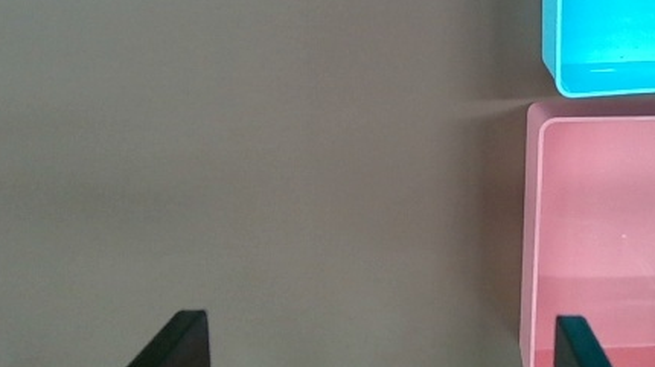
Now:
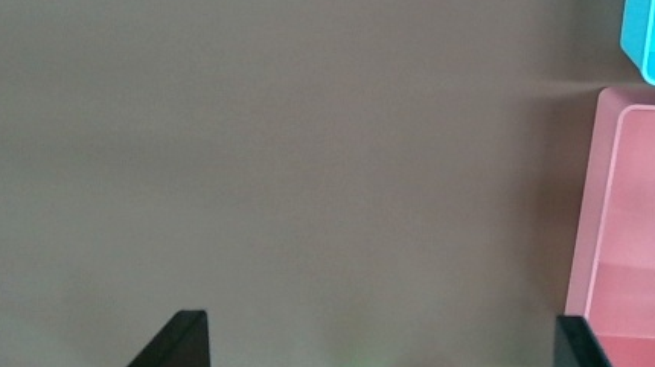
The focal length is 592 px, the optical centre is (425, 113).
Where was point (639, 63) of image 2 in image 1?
[554, 76]
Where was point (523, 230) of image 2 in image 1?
[469, 251]
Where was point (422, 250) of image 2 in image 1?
[371, 280]
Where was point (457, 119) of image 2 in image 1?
[391, 147]
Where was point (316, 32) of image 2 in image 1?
[241, 73]
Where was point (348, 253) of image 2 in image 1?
[297, 290]
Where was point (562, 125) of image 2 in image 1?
[495, 144]
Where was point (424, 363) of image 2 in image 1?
out of view
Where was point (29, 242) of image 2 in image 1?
out of view
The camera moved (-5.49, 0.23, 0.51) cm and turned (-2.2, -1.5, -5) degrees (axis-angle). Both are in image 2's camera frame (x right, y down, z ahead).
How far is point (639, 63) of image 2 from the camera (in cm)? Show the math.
In image 1: (554, 76)
Lens distortion: small
Without the rotation = (554, 76) rotated by (2.2, 1.5, 5) degrees = (574, 65)
Parallax in x = 574 − 639 = -65 px
Pixels from centre = 574 − 425 = 149 px
Depth = (focal length × move right − pixels from centre × move ahead) / parallax = (592 × (-5.49) − 149 × 0.51) / (-65) = (-3250.08 − 75.99) / (-65) = -3326.07 / (-65) = 51.2 cm
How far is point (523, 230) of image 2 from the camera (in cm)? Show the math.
In image 1: (469, 251)
Lens distortion: small
Without the rotation = (469, 251) rotated by (2.2, 1.5, 5) degrees = (473, 231)
Parallax in x = 473 − 523 = -50 px
Pixels from centre = 473 − 425 = 48 px
Depth = (focal length × move right − pixels from centre × move ahead) / parallax = (592 × (-5.49) − 48 × 0.51) / (-50) = (-3250.08 − 24.48) / (-50) = -3274.56 / (-50) = 65.5 cm
